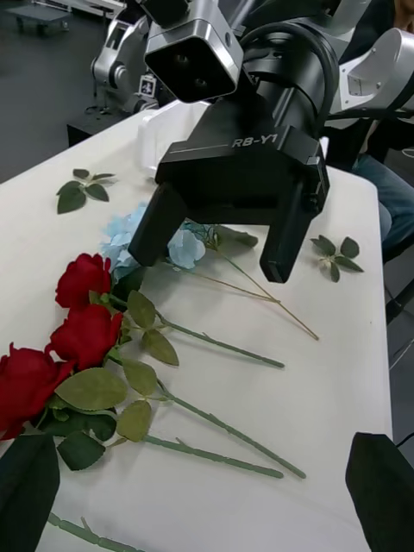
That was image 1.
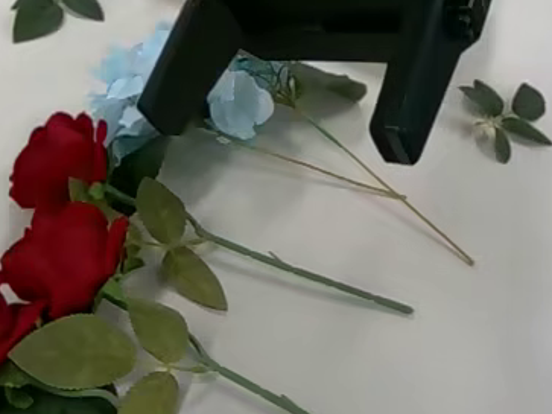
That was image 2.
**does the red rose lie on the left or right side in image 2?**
left

